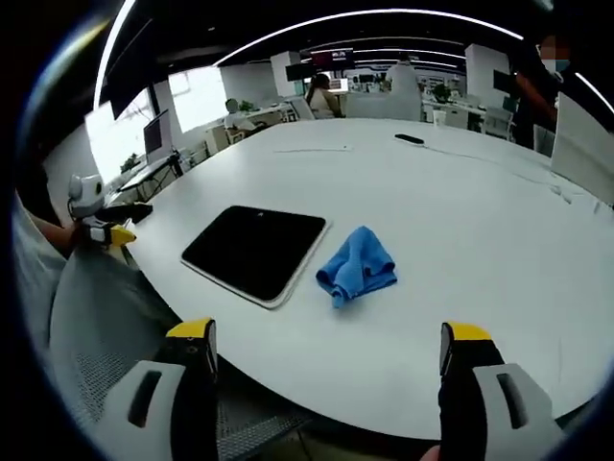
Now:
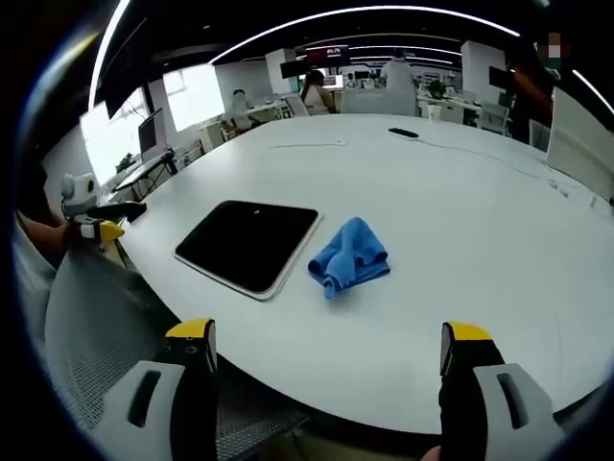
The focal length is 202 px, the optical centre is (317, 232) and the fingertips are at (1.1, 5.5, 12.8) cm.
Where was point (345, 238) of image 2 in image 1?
[353, 247]
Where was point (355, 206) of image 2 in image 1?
[360, 213]
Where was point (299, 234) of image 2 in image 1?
[307, 243]
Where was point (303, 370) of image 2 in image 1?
[309, 376]
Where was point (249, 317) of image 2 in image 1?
[257, 325]
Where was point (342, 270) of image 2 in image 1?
[350, 280]
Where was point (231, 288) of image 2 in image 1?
[239, 295]
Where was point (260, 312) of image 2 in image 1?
[268, 320]
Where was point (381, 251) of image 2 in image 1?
[388, 261]
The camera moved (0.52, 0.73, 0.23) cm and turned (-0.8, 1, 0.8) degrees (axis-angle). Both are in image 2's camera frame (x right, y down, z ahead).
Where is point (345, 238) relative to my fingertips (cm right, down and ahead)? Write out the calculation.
Same point in image 1: (353, 247)
Lens distortion: small
With the camera's turn undone = (353, 247) rotated by (0.8, -1, -0.8) degrees = (350, 244)
Parallax in y = 244 - 238 = 6 px, too small to triangulate
Depth by eye ≈ 22.8 cm
Right of the camera = (x - centre x) * depth / focal length = (345 - 317) * 22.8 / 202 = 3.2 cm
Down from the camera = (y - centre y) * depth / focal length = (238 - 232) * 22.8 / 202 = 0.7 cm
Offset = (right, down, depth) - fingertips = (3.2, 0.7, 22.8) - (1.1, 5.5, 12.8) = (2.1, -4.8, 10.0) cm
Between the fingers? no
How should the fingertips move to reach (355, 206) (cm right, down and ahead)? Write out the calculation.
Same point in image 1: (360, 213)
Lens distortion: small
With the camera's turn undone = (360, 213) rotated by (0.8, -1, -0.8) degrees = (356, 210)
Parallax in y = 210 - 206 = 4 px, too small to triangulate
Depth by eye ≈ 30.3 cm
Right of the camera = (x - centre x) * depth / focal length = (355 - 317) * 30.3 / 202 = 5.7 cm
Down from the camera = (y - centre y) * depth / focal length = (206 - 232) * 30.3 / 202 = -3.9 cm
Offset = (right, down, depth) - fingertips = (5.7, -3.9, 30.3) - (1.1, 5.5, 12.8) = (4.6, -9.4, 17.5) cm
Between the fingers? no
